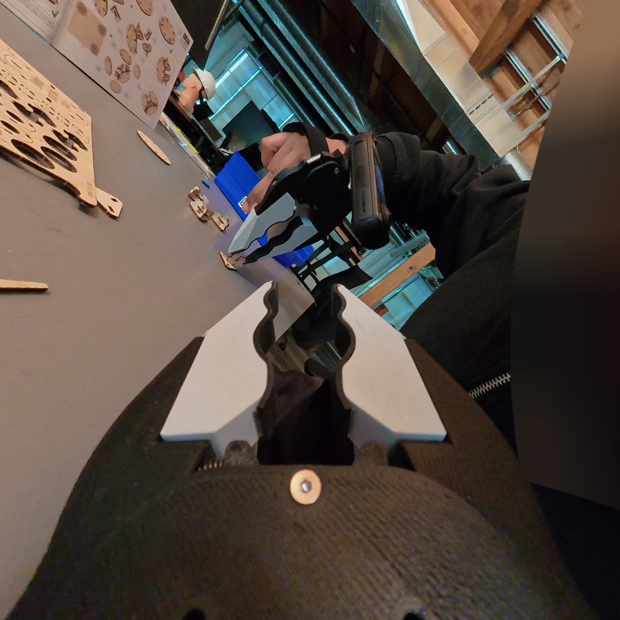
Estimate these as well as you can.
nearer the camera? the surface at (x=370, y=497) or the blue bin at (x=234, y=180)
The surface at (x=370, y=497)
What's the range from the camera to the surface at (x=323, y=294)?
225.2 cm
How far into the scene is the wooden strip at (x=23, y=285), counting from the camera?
9.2 cm
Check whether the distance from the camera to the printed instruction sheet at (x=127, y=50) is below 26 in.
Yes
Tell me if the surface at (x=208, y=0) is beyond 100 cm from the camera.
No
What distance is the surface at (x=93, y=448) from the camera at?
8.0 cm
